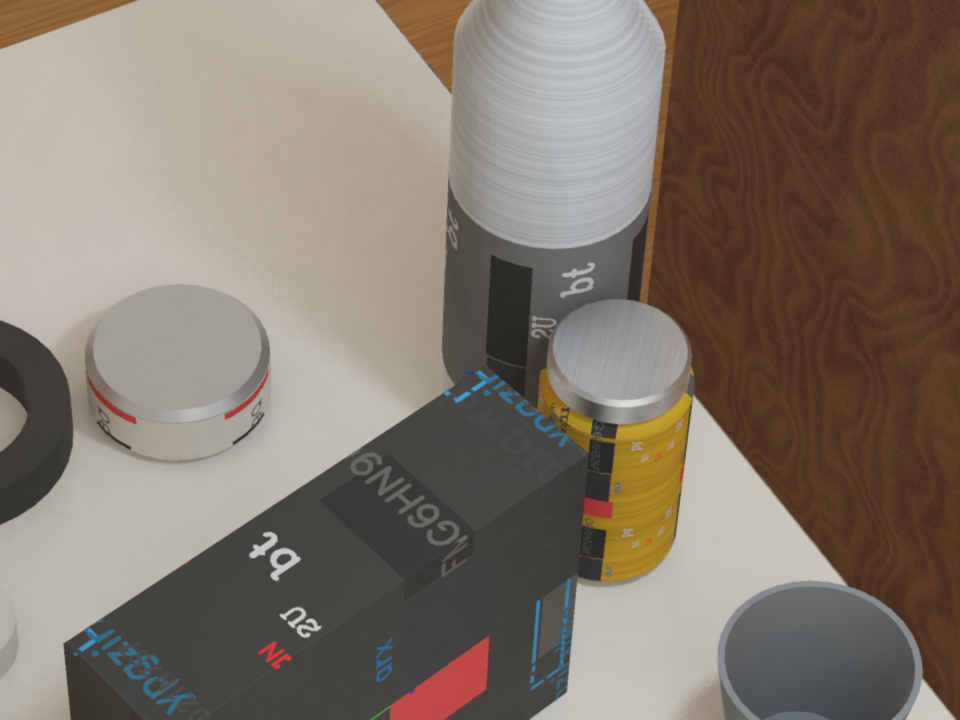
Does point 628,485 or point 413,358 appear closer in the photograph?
point 628,485

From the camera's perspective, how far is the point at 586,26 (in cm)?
135.9

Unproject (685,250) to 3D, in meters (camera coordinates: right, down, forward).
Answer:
(0.129, -0.069, 2.124)

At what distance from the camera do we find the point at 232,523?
1523mm

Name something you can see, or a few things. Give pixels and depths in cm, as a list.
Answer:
- can (178, 372): 153.5 cm

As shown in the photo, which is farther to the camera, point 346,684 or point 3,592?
point 3,592

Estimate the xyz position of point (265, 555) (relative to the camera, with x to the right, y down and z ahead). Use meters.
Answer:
(-0.083, 0.076, 1.305)

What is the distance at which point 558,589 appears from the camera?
140.0 cm

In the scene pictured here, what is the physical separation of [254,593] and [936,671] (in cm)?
82.6

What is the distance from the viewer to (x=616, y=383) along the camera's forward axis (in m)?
1.421

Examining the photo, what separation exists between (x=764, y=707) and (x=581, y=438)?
14.2cm

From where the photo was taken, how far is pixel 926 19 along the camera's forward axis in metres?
1.760

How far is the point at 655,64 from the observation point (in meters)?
1.389

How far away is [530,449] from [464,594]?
6.3 cm

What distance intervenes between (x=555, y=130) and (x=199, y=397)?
9.59 inches

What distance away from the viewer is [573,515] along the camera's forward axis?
136.8 centimetres

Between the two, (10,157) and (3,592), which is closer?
(3,592)

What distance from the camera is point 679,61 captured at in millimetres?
2033
